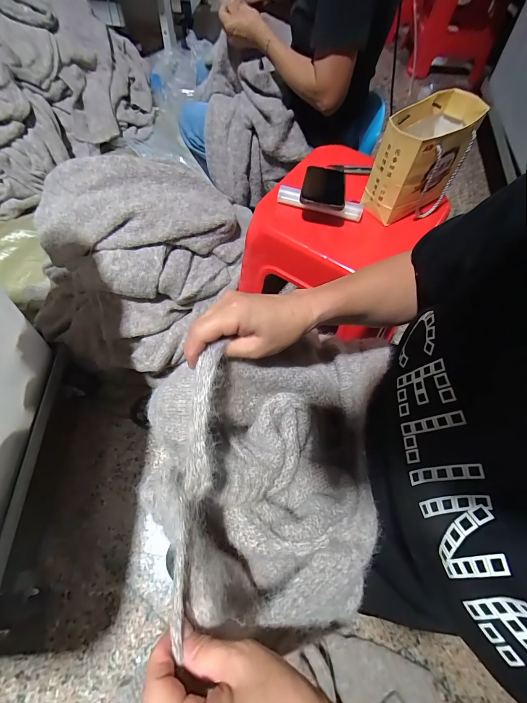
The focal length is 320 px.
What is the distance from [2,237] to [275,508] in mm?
1388

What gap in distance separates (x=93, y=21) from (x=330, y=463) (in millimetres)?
2079

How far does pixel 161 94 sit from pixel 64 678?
2.116 meters

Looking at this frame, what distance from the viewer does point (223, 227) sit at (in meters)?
0.721

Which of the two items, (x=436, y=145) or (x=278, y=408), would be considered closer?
(x=278, y=408)

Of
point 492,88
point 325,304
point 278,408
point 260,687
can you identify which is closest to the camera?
point 260,687

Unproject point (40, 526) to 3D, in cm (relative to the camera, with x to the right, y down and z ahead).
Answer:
(-51.5, 40.4, 74.3)

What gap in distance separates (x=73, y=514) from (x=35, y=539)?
0.084 metres

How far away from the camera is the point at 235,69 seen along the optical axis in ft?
2.671

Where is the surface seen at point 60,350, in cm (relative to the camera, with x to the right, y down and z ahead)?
(-50.8, -0.4, 80.6)

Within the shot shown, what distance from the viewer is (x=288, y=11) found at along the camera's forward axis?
81.6cm

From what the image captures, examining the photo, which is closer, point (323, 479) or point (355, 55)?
point (323, 479)

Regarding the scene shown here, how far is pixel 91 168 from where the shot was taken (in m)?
0.687

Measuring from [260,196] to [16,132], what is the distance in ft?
3.046

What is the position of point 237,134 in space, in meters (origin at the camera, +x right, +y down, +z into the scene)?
(-0.070, -0.576, 0.855)

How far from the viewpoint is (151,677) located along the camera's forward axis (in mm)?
185

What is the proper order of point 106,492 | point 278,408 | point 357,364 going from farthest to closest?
point 106,492 > point 357,364 > point 278,408

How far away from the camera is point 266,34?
0.762 meters

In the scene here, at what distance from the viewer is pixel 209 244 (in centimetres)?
72.2

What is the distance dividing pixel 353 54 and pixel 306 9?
0.142m

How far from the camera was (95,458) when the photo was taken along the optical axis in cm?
85.8

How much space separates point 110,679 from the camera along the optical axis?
0.671 metres

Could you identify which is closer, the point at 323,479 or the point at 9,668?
the point at 323,479
